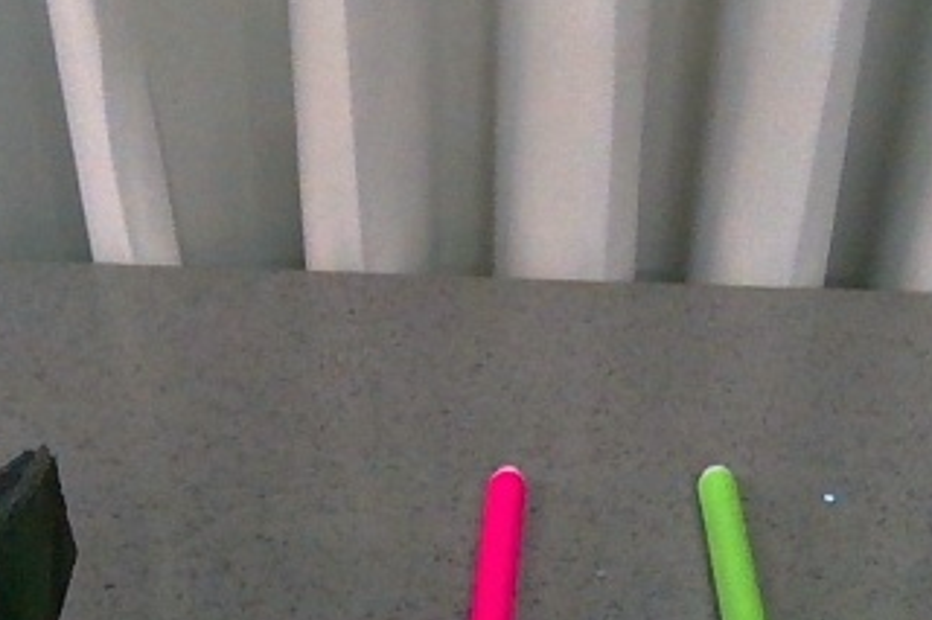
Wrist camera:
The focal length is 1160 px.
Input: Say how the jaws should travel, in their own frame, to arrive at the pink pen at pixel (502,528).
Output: 0.020 m right, 0.261 m down and 0.261 m forward
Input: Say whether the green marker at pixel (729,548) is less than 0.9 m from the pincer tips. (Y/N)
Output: Y
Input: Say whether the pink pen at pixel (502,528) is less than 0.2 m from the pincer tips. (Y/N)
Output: N
